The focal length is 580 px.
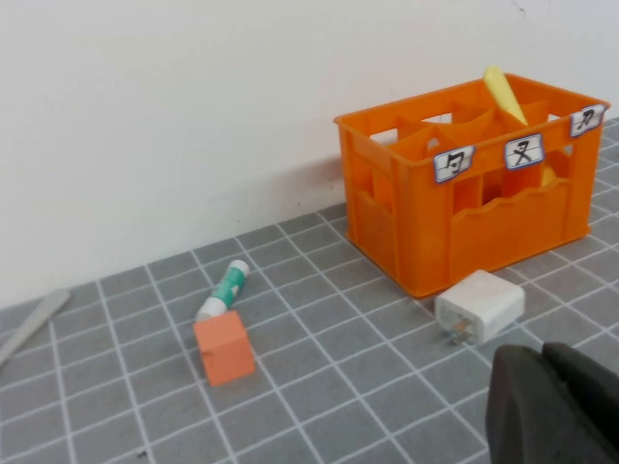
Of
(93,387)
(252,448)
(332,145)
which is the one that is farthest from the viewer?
(332,145)

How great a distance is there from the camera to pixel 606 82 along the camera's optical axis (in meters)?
0.79

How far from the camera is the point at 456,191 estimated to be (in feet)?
1.70

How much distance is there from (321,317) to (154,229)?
0.722 ft

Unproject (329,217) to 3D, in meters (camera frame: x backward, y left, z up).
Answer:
(-0.683, -0.027, 0.026)

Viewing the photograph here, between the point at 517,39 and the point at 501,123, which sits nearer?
the point at 501,123

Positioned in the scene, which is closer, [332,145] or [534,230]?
[534,230]

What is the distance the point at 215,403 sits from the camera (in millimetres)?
459

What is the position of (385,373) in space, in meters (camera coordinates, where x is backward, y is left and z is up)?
(-0.465, -0.063, -0.107)

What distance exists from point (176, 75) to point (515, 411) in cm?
53.2

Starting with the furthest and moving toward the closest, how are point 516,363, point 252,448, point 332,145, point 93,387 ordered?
1. point 332,145
2. point 93,387
3. point 252,448
4. point 516,363

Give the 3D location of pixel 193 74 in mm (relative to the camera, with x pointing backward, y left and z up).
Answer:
(-573, 109, 161)

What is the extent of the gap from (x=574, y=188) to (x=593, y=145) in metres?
0.04

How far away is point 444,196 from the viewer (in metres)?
0.50

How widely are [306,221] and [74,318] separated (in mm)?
269

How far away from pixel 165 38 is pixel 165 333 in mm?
274

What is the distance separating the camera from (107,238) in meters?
0.62

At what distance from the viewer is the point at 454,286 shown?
50.9cm

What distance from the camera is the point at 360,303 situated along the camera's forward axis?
21.40 inches

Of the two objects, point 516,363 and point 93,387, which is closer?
point 516,363

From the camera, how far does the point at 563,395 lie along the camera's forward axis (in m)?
0.09

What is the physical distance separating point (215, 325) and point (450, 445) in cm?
20.2

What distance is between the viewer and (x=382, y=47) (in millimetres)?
637
